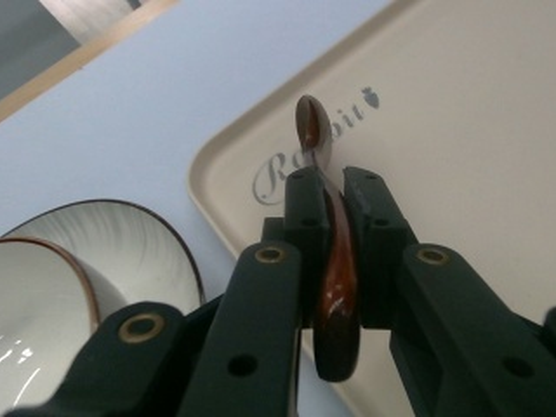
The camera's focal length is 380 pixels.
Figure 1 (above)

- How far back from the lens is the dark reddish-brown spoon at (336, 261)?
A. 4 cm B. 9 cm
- B
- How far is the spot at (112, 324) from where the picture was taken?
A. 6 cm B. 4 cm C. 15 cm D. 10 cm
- A
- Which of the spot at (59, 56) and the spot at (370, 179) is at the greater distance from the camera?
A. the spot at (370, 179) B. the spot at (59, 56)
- B
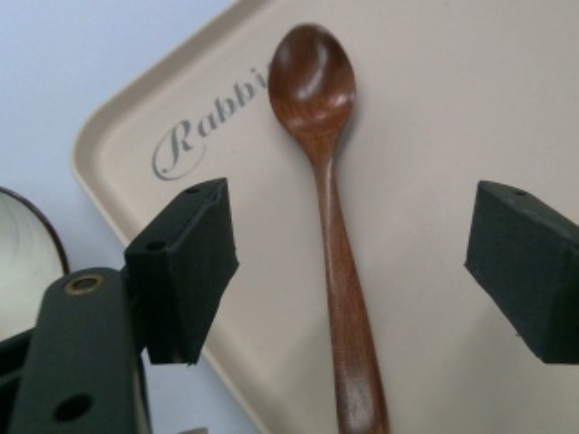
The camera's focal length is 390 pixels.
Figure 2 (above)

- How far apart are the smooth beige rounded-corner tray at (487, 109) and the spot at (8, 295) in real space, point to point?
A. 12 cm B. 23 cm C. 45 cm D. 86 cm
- B
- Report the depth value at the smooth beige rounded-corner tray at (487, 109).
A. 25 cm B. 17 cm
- B
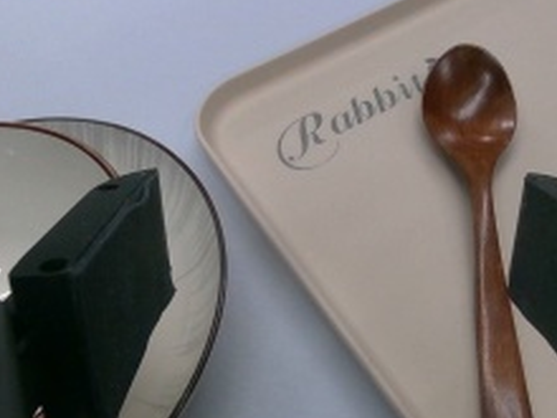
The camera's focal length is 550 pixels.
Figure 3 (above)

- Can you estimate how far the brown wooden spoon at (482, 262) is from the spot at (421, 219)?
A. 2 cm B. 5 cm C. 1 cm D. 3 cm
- D
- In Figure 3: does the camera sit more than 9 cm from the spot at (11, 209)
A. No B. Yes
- B
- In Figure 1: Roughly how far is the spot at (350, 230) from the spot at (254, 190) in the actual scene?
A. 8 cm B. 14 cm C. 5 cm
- B
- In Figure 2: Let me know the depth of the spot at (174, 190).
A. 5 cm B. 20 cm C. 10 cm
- B
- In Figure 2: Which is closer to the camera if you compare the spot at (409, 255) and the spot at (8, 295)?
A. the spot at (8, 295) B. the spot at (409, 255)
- B
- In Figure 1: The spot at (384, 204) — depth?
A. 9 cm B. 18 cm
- A
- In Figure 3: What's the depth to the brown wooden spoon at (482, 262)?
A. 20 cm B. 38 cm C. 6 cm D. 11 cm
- A
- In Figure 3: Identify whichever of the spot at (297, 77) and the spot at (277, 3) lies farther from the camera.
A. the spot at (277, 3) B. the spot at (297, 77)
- A
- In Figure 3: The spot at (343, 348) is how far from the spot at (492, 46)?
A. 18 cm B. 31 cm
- A
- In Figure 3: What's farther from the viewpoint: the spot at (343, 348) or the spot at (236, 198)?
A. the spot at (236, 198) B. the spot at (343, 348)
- A
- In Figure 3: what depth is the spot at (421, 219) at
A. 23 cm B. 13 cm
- A
